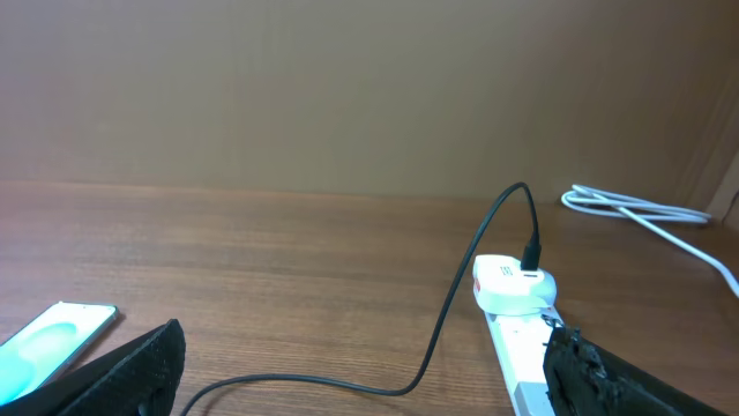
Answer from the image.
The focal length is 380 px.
Q: Tell me how much farther the gripper must advance to line up with the white adaptor at (514, 290).
A) 6 cm
B) 11 cm
C) 3 cm
D) 20 cm
A: D
Q: Distance from the jaw tips to the phone along the approach axis?
A) 23 cm
B) 16 cm
C) 32 cm
D) 11 cm
A: B
Q: What horizontal-and-vertical displacement aligns the gripper with the phone?
A) right: 27 cm, then down: 17 cm
B) left: 27 cm, then up: 17 cm
C) left: 27 cm, then down: 17 cm
D) right: 27 cm, then up: 17 cm
A: C
Q: Is the white adaptor at (514, 290) to the gripper's left or to its right?
A) right
B) left
A: A
